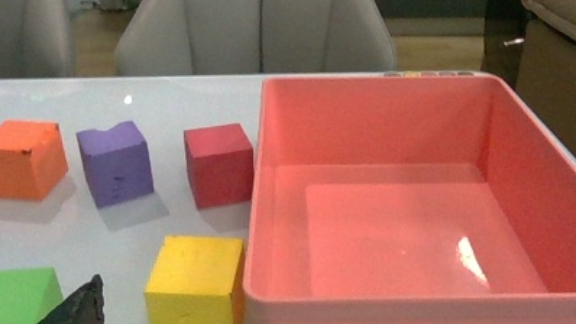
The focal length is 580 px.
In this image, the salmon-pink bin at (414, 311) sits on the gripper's right.
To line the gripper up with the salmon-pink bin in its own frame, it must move 0.163 m down.
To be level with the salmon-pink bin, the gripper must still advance 0.158 m.
